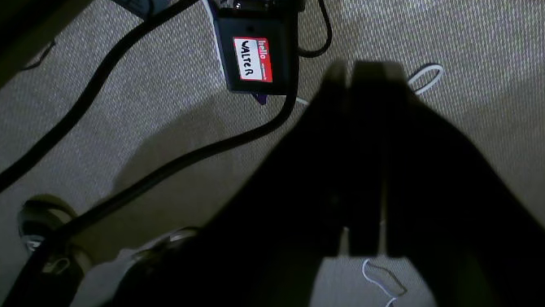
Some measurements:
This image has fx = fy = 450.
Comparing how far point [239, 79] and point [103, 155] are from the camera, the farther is point [103, 155].
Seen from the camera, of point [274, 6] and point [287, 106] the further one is point [287, 106].
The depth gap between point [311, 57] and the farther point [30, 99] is 16.7 centimeters.
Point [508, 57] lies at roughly 68.6 centimeters from the camera.
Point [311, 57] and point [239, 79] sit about 13.9 centimeters from each other.
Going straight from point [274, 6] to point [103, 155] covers 54.5 centimeters.
